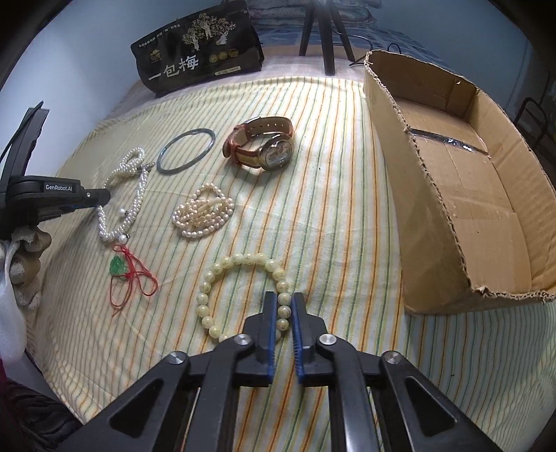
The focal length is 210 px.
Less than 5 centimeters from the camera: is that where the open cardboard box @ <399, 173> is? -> No.
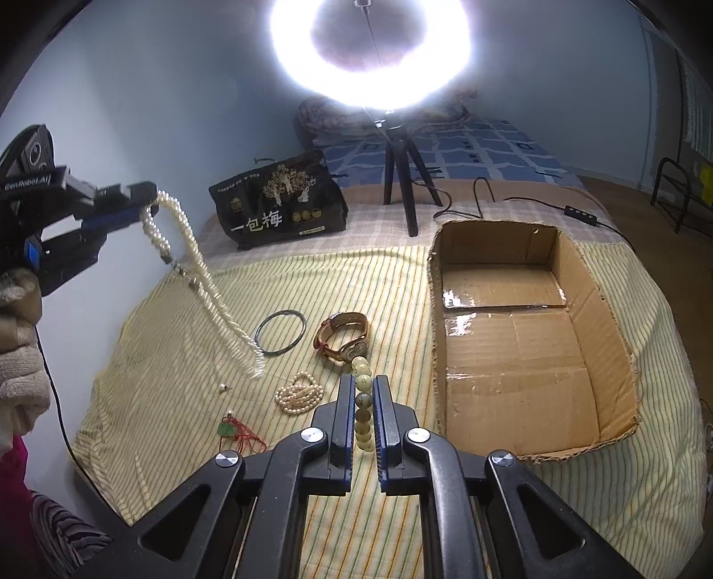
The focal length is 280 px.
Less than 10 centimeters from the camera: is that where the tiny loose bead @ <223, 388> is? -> No.
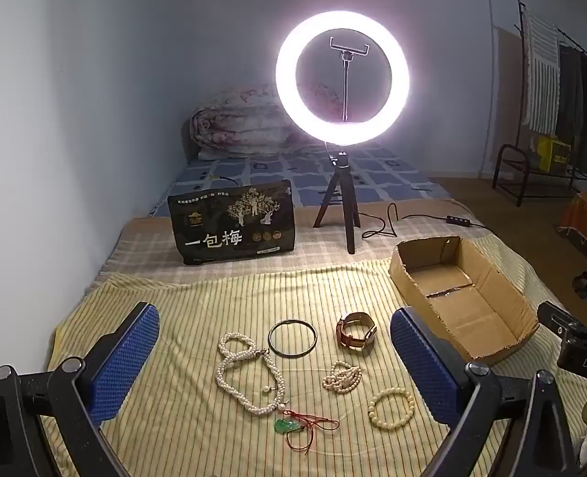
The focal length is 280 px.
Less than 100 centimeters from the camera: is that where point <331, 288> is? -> Yes.
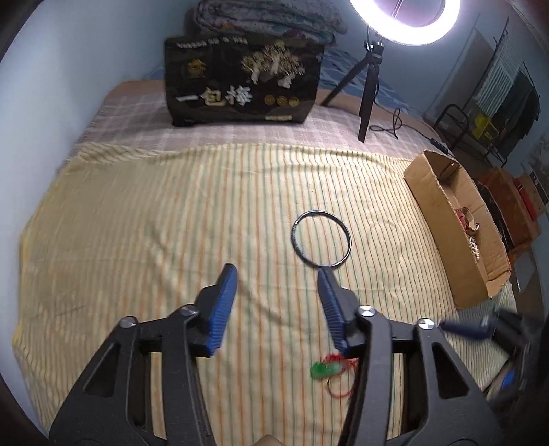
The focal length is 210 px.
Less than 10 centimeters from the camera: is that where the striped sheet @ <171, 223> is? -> No.
